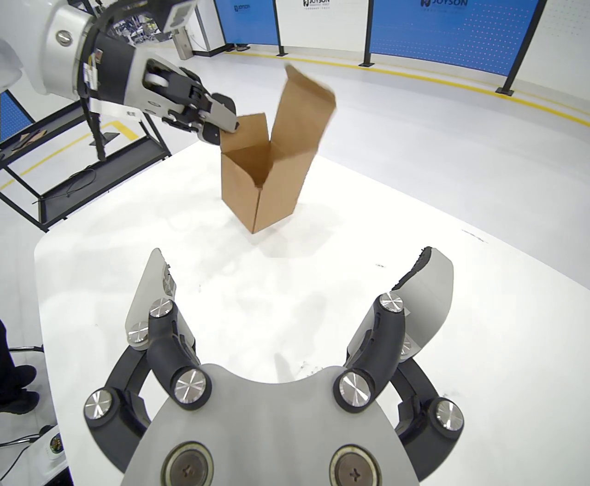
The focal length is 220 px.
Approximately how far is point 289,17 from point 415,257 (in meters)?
3.812

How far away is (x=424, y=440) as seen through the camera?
60 millimetres

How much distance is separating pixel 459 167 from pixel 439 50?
1.660m

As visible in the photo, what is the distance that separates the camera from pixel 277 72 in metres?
2.714

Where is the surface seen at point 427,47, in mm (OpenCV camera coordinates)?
(1517, -1980, 2056)

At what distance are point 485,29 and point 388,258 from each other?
2882mm

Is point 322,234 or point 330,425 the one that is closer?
point 330,425

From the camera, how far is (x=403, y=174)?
137.7 centimetres

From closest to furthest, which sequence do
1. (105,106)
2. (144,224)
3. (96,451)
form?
(105,106) < (96,451) < (144,224)

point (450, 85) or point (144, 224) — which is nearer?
point (144, 224)

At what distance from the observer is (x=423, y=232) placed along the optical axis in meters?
0.328

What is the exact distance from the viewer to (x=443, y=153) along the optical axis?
143.7 cm

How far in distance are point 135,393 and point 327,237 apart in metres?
0.308

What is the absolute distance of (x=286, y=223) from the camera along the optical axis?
38.2 centimetres

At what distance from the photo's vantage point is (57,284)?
0.387 m

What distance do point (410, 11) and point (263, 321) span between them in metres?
3.174

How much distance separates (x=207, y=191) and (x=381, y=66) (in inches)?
121.59

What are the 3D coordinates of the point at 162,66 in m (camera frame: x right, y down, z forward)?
(-0.108, -0.160, 0.195)

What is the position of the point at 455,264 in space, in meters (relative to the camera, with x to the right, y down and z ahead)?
(0.240, 0.033, 0.291)

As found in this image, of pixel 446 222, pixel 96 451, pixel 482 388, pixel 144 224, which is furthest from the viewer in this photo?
pixel 144 224

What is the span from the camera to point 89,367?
0.951 ft

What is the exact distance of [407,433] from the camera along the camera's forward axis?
0.066 m

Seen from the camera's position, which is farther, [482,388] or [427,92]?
[427,92]
